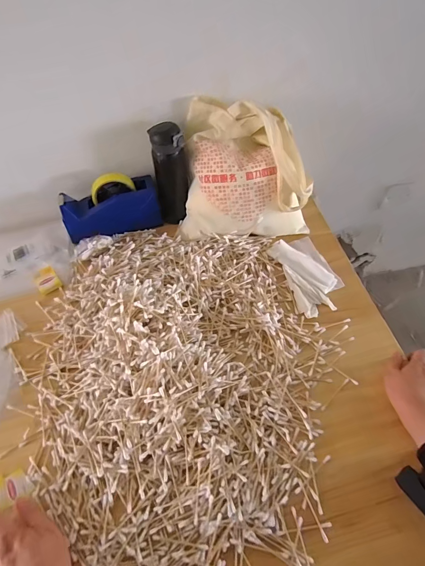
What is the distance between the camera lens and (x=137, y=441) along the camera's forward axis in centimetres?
45.3

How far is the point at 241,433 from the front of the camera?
0.477m

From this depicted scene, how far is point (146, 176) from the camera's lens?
681mm

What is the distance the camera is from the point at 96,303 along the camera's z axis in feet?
1.938

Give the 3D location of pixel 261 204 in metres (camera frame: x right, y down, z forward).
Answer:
(0.099, -0.158, 0.647)

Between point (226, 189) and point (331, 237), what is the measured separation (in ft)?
0.861

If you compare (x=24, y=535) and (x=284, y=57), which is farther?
(x=284, y=57)

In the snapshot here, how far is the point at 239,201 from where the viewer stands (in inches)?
25.13

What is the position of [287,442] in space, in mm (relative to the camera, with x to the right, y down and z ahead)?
(110, 233, 469)

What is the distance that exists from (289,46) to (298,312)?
2.800ft

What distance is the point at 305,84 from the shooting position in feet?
3.370

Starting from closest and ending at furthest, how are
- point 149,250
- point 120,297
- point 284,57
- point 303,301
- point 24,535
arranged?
1. point 24,535
2. point 120,297
3. point 303,301
4. point 149,250
5. point 284,57

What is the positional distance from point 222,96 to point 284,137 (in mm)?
675

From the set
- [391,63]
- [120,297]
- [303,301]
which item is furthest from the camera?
[391,63]

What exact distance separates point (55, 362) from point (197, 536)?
0.339 meters

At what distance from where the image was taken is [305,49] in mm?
957

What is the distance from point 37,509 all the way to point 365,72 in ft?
3.966

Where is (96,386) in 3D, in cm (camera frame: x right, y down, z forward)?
(-18.3, 16.4, 50.7)

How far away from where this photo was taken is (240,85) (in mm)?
1121

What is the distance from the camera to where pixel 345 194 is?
1165 mm

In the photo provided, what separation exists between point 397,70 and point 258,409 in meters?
0.939

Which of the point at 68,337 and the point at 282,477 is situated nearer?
the point at 282,477

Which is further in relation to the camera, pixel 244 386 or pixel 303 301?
pixel 303 301
